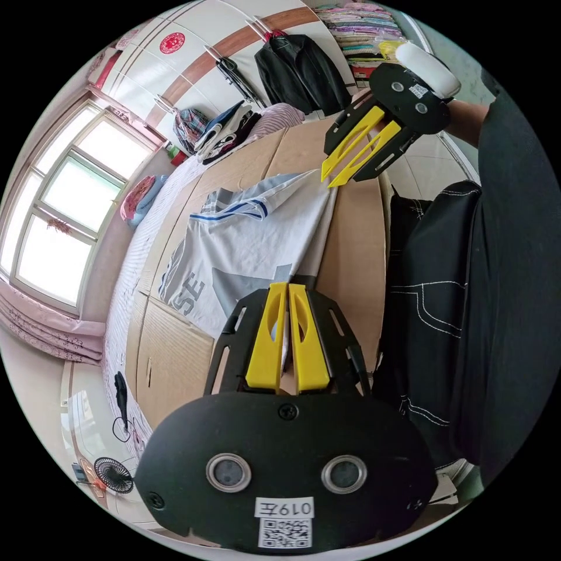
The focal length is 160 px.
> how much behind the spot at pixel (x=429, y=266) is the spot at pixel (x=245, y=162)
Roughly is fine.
374 millimetres
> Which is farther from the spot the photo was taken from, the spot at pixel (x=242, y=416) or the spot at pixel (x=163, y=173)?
the spot at pixel (x=163, y=173)
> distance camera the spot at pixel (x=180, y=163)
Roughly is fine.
2297 millimetres
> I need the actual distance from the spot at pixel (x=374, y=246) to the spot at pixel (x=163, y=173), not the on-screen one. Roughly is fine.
3718 millimetres
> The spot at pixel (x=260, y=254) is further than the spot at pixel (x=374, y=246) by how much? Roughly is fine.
95 millimetres
